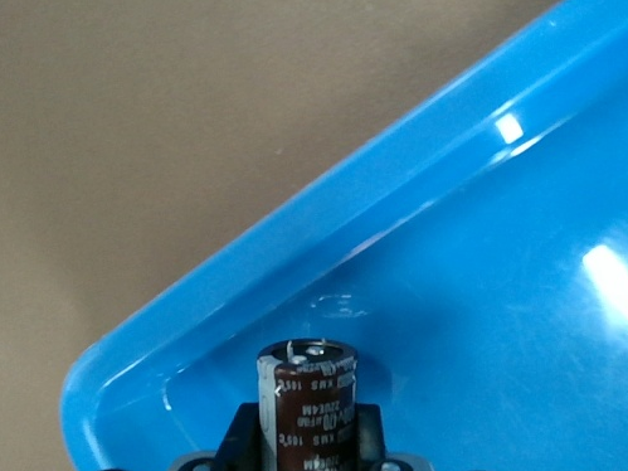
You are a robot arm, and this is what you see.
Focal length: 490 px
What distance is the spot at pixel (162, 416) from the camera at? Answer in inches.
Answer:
7.2 in from the camera.
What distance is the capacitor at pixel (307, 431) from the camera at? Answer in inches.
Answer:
5.2 in from the camera.
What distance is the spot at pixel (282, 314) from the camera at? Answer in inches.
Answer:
6.7 in from the camera.
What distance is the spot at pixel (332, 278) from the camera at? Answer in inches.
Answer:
6.5 in from the camera.
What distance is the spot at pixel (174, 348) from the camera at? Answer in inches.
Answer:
6.1 in from the camera.
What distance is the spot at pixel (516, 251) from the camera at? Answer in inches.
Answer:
5.8 in from the camera.
